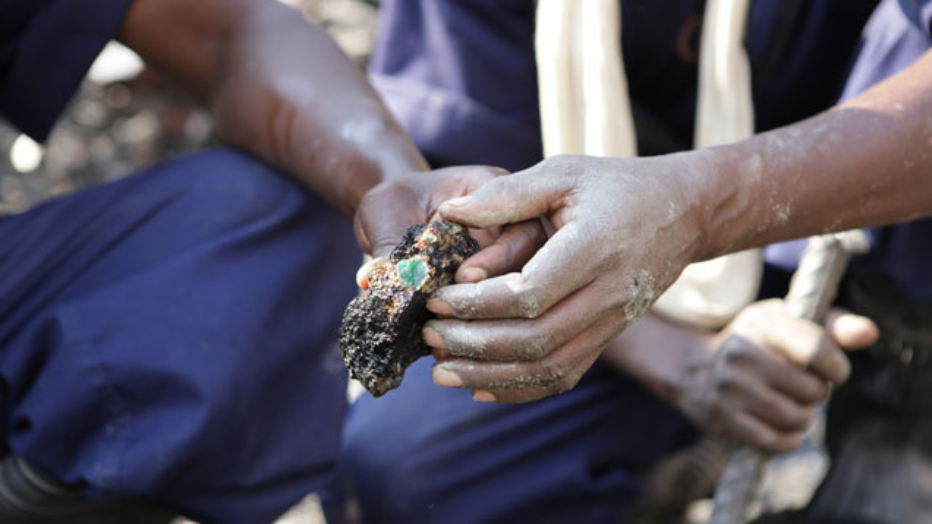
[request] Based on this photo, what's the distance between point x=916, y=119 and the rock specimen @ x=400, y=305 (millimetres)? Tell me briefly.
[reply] 318mm
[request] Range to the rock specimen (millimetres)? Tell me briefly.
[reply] Depth: 697mm.
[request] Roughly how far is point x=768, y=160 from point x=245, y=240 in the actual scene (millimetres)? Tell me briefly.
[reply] Looks like 326mm.
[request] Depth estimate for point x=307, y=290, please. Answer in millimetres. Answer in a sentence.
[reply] The camera is 877mm from point x=307, y=290.
